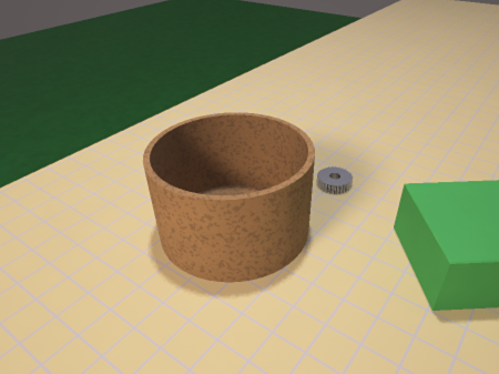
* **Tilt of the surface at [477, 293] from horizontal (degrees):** 90 degrees
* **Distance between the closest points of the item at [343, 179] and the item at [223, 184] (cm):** 2.7 cm
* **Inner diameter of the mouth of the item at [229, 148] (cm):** 9.8 cm
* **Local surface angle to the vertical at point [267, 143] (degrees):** 0 degrees
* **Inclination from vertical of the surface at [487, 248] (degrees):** 90 degrees
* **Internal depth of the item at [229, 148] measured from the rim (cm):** 6.1 cm
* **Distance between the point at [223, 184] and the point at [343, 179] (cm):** 9.6 cm
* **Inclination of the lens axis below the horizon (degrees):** 35 degrees
